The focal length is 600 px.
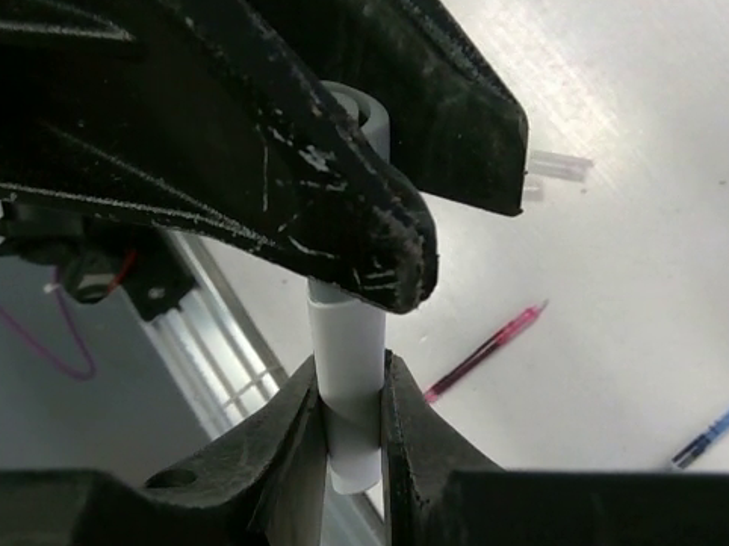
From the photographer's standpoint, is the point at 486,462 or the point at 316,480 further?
the point at 316,480

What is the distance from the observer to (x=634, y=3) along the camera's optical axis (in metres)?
0.406

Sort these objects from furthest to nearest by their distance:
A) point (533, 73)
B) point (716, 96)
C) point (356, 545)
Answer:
1. point (356, 545)
2. point (533, 73)
3. point (716, 96)

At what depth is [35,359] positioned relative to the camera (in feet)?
2.053

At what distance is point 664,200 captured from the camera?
40.1 centimetres

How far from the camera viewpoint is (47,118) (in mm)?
85

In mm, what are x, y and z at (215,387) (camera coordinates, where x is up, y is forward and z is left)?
(-105, 541, 136)

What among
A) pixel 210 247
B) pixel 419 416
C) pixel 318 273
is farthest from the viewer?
pixel 210 247

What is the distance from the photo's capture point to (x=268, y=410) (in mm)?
104

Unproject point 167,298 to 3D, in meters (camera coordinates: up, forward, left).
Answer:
(-0.024, 0.546, 0.181)

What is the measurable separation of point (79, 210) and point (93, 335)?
564mm

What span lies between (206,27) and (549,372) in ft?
1.364

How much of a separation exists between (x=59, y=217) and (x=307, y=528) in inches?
16.82

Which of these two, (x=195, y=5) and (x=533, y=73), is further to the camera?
(x=533, y=73)

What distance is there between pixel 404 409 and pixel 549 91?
381 mm

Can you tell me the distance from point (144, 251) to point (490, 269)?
31.7 cm

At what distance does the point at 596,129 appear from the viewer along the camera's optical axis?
1.367 ft

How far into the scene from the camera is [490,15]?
17.44 inches

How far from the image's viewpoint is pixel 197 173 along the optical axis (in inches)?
2.85

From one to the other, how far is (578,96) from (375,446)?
1.184ft

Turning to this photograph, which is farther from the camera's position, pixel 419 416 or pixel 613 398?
pixel 613 398

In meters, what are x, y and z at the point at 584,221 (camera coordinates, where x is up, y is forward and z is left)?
(0.036, 0.421, -0.157)

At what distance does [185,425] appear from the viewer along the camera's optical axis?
555 millimetres
